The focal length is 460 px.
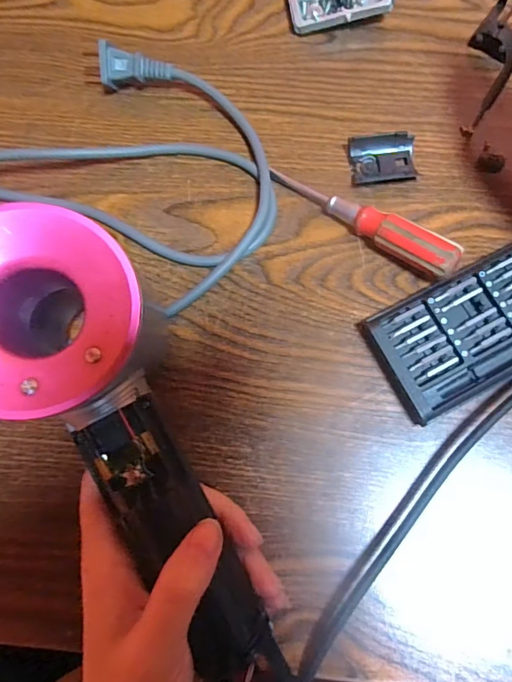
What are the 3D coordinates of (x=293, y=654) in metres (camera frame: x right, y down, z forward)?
(0.020, 0.153, 0.231)

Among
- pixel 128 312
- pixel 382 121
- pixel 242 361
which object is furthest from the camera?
pixel 382 121

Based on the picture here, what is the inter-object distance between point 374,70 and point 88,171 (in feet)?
0.67

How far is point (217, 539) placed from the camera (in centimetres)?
18.9

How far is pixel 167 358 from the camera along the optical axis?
274 millimetres

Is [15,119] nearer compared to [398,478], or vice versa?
[398,478]

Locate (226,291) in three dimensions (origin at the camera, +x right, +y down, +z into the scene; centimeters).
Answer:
(-1.6, -2.9, 28.1)

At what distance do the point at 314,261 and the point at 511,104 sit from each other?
0.588ft

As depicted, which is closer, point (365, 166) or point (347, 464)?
point (347, 464)

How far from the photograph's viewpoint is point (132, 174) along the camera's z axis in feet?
1.01

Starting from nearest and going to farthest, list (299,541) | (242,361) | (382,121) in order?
1. (299,541)
2. (242,361)
3. (382,121)

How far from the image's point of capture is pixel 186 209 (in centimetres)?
29.7

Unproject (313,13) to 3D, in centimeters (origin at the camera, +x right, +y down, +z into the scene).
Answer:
(4.1, -22.9, 31.5)

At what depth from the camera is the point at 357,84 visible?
30.7cm

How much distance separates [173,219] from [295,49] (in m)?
0.15

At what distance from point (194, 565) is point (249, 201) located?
207mm

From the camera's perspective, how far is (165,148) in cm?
31.0

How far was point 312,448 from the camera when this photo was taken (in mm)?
252

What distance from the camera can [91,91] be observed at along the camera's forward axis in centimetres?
32.7

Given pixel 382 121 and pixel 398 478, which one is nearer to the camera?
pixel 398 478

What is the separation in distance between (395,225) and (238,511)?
174 mm

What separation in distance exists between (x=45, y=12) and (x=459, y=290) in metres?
0.35

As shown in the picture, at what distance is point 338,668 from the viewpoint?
0.23 m
